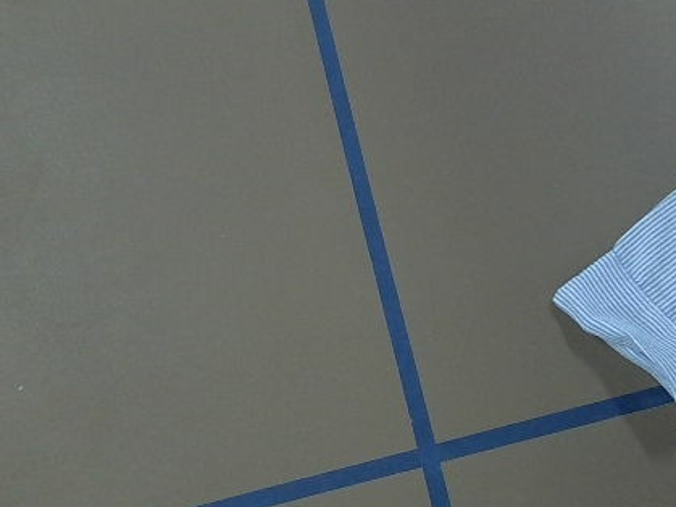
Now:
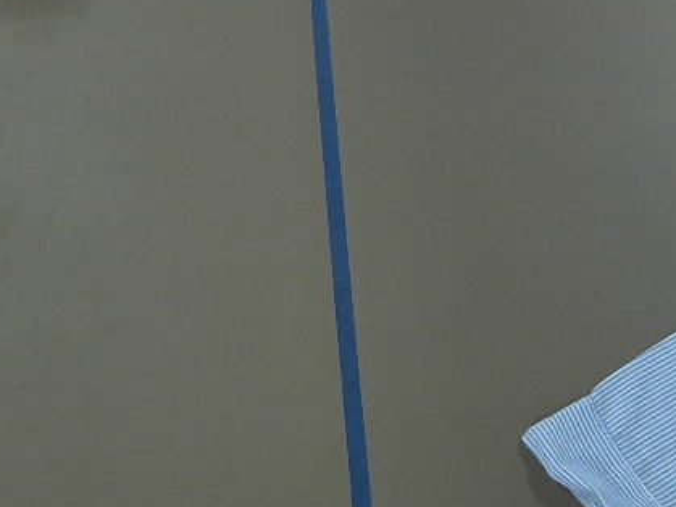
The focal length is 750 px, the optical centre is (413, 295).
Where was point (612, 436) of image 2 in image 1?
[639, 285]
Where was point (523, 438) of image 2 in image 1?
[554, 299]
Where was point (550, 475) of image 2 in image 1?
[585, 328]
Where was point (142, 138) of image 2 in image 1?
[148, 74]
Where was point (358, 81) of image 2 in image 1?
out of view
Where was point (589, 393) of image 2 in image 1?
[612, 248]
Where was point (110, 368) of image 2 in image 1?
[156, 294]
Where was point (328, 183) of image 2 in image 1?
[332, 89]
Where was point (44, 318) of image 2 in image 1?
[87, 258]
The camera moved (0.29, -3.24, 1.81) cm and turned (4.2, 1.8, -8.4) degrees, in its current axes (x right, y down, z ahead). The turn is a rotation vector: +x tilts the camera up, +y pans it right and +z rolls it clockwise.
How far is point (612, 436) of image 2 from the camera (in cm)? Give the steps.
In image 1: (639, 285)
Lens distortion: small
Without the rotation = (639, 285) rotated by (-4.2, -1.8, 8.4) degrees = (609, 371)
Parallax in y = 371 − 436 = -65 px
Pixels from centre = 371 − 295 = 76 px
Depth = (focal length × move down − pixels from centre × move ahead) / parallax = (750 × (-3.24) − 76 × 1.81) / (-65) = (-2430 − 137.56) / (-65) = -2567.56 / (-65) = 39.5 cm
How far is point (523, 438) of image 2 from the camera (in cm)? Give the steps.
In image 1: (554, 299)
Lens distortion: small
Without the rotation = (554, 299) rotated by (-4.2, -1.8, 8.4) degrees = (524, 373)
Parallax in y = 373 − 438 = -65 px
Pixels from centre = 373 − 295 = 78 px
Depth = (focal length × move down − pixels from centre × move ahead) / parallax = (750 × (-3.24) − 78 × 1.81) / (-65) = (-2430 − 141.18) / (-65) = -2571.18 / (-65) = 39.6 cm
